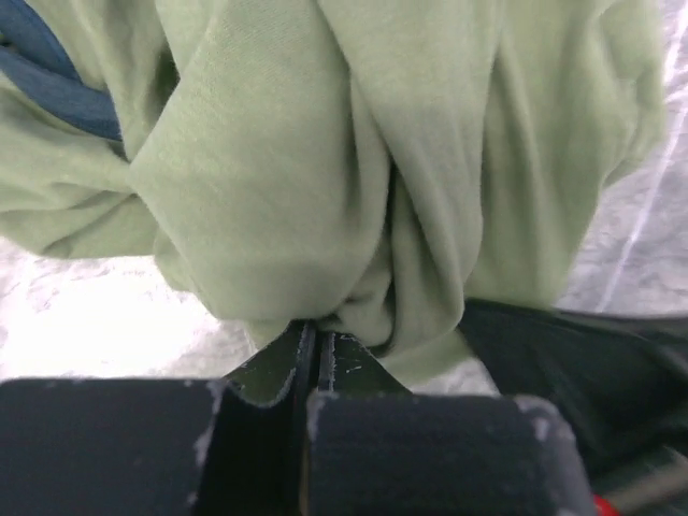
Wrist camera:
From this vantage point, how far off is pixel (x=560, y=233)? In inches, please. 6.7
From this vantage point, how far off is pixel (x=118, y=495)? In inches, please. 1.1
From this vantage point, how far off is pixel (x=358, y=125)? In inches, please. 4.5
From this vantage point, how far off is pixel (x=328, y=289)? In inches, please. 4.6
